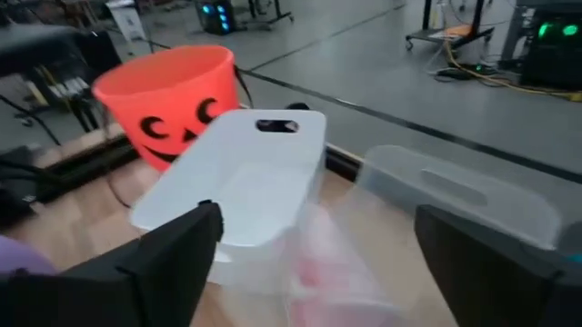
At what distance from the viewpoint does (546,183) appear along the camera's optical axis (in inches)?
51.87

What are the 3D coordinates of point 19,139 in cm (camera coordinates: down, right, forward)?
(-19.5, -213.1, 230.7)

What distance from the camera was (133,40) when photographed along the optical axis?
4.062 meters

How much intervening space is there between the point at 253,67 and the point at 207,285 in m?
2.879

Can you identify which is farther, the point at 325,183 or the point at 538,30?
the point at 538,30

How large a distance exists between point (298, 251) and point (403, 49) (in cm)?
308.5

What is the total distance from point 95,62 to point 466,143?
3.077m

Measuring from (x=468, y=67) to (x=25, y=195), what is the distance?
9.338 ft

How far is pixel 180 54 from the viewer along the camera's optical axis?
17.22 inches

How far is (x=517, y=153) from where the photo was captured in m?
1.498

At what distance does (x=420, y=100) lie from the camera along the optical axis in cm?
205.9

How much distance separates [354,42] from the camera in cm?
325.9

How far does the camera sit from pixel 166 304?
0.071m

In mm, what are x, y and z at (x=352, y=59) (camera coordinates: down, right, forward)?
(-1007, 589, 2842)

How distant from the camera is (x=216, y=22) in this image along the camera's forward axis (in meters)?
4.184

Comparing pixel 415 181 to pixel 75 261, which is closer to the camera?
pixel 415 181

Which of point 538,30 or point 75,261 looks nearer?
point 75,261
